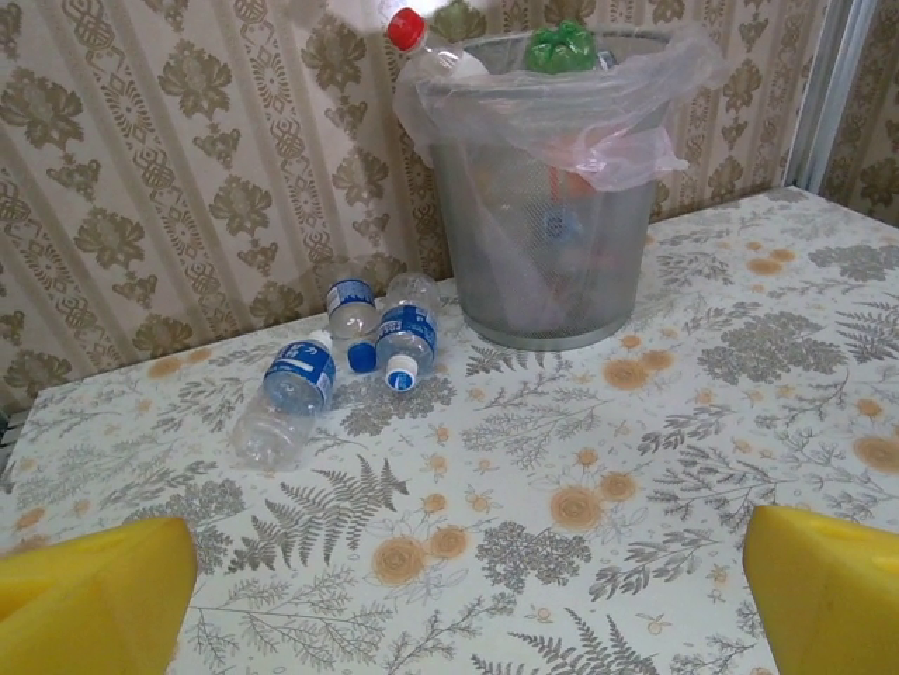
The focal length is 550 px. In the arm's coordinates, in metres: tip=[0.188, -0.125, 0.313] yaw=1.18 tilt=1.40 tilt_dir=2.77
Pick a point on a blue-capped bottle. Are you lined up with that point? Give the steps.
Blue-capped bottle: pixel (270, 435)
Going straight down, the gripper lands: below the image
Error right in the image: about -0.200 m
Error up in the image: about 0.299 m
Image right, in the arm's axes = (cos(yaw), sin(yaw)) = (cos(1.18), sin(1.18)) = (0.381, 0.925)
Image up, in the arm's axes = (-sin(yaw), cos(yaw)) = (-0.925, 0.381)
Move = error right * image right + error up * image up = -0.200 * (0.381, 0.925) + 0.299 * (-0.925, 0.381) = (-0.353, -0.071) m
Target = tip + move = (0.188, -0.125) + (-0.353, -0.071) = (-0.165, -0.196) m
Length of the move = sqrt((-0.353)^2 + (-0.071)^2) = 0.360 m
Lined up (within 0.02 m)? 0.360 >= 0.02, so no
